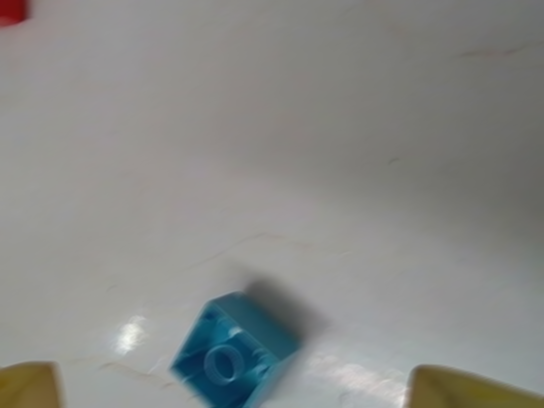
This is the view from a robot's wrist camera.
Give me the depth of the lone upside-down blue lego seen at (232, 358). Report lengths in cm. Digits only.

18.6

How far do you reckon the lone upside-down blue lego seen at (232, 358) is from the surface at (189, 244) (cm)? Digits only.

4.9

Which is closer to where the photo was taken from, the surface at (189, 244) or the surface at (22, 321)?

surface at (189, 244)

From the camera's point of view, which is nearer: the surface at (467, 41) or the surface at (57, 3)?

surface at (467, 41)

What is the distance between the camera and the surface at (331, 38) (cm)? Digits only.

18.2

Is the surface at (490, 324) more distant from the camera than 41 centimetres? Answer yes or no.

No

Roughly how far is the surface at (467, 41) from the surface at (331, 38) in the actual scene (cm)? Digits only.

4.3

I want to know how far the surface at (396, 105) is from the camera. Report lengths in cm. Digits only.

17.3

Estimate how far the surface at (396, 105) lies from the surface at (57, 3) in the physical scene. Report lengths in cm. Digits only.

16.6

